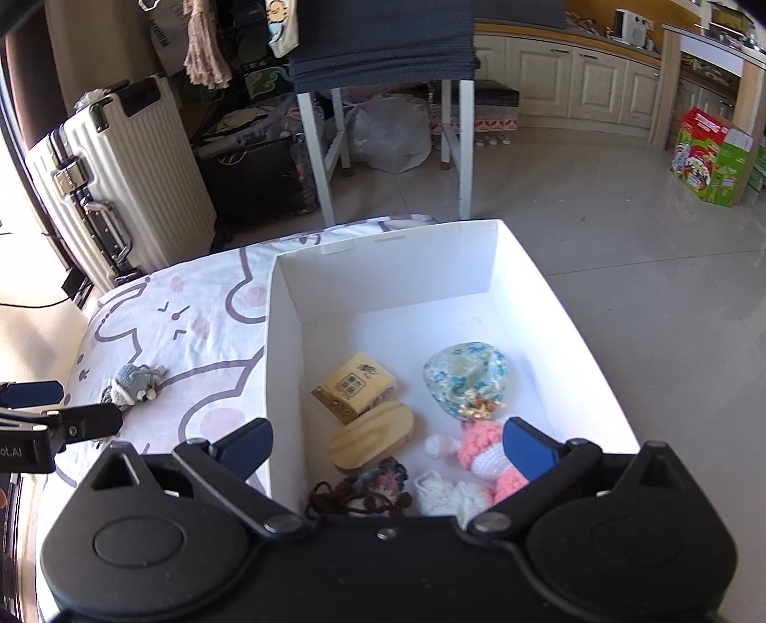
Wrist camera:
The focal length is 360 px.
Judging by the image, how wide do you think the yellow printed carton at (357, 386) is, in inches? 2.8 inches
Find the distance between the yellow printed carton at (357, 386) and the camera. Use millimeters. 358 millimeters
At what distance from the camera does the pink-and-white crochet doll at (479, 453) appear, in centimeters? 28.7 centimeters
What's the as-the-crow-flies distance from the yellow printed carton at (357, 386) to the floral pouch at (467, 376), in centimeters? 11.2 centimeters
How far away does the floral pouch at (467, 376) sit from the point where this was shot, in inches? 13.8 inches
